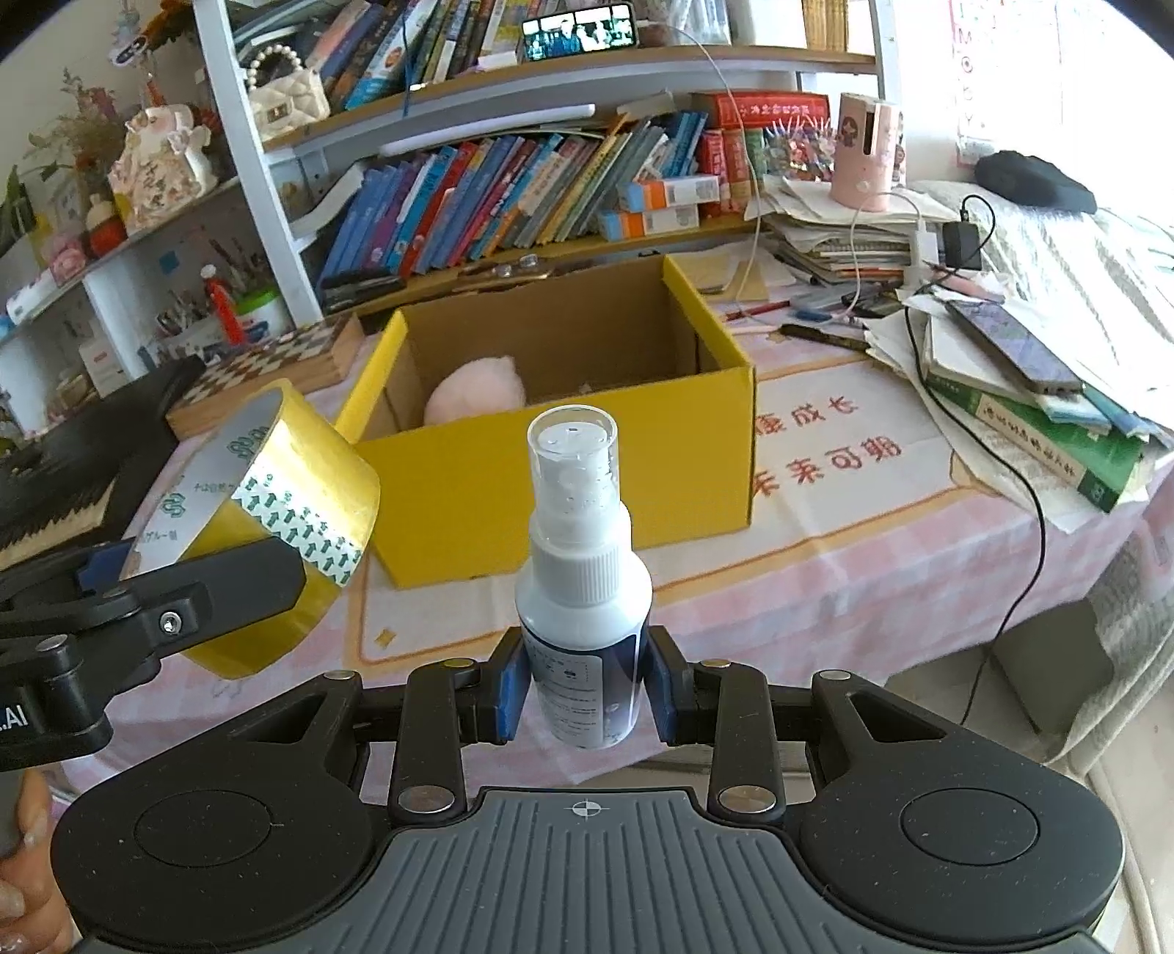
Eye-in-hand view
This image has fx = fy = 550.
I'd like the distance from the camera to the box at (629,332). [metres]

Depth: 0.466 m.

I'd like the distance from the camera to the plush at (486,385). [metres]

Depth: 0.399 m.

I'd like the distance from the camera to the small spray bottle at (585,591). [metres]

Depth: 0.103 m.

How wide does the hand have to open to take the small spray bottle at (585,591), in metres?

About 0.027 m.

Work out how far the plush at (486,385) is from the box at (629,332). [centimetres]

roughly 14.5 cm

